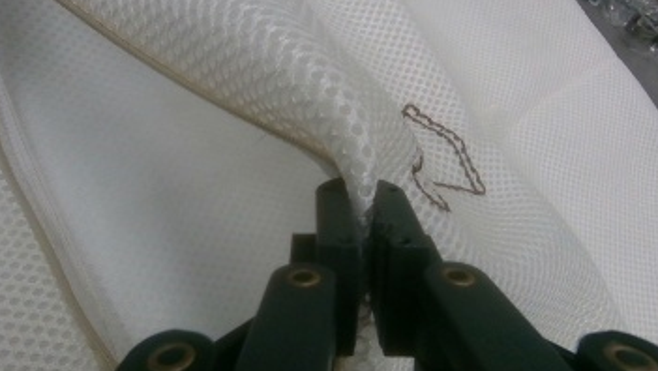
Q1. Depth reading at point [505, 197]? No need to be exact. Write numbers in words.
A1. twenty-four centimetres

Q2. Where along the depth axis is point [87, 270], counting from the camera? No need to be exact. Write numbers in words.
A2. fourteen centimetres

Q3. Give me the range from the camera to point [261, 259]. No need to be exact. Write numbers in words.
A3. sixteen centimetres

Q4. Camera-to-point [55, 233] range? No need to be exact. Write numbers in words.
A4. fourteen centimetres

